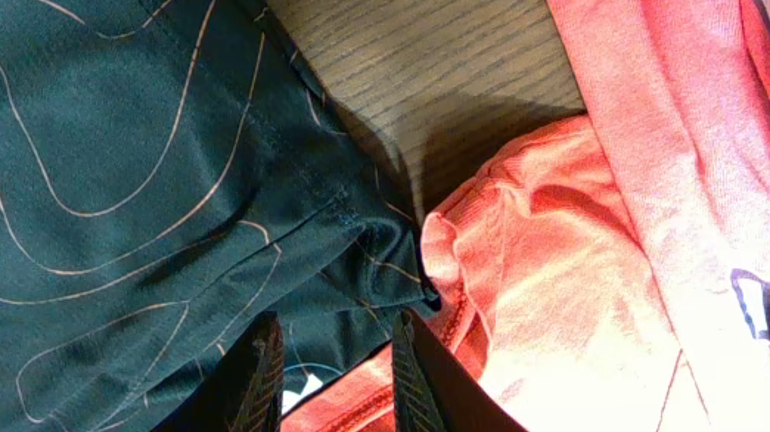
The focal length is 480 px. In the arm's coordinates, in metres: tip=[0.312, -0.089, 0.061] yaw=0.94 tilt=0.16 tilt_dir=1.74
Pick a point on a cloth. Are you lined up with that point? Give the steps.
Cloth: at (127, 193)
Where the gripper would land: (314, 225)
Offset right in the image: about -0.057 m
Offset up in the image: about 0.009 m
Image right, in the arm's axes = (cos(yaw), sin(yaw)) = (cos(0.94), sin(0.94)) = (0.590, 0.808)
Image up, in the arm's axes = (-sin(yaw), cos(yaw)) = (-0.808, 0.590)
Move = offset right * image right + offset up * image up = -0.057 * (0.590, 0.808) + 0.009 * (-0.808, 0.590) = (-0.041, -0.041) m
Target = tip + move = (0.312, -0.089) + (-0.041, -0.041) = (0.271, -0.130) m
Distance to move = sqrt((-0.041)^2 + (-0.041)^2) = 0.058 m
Lined up (within 0.02 m)? 0.058 >= 0.02, so no
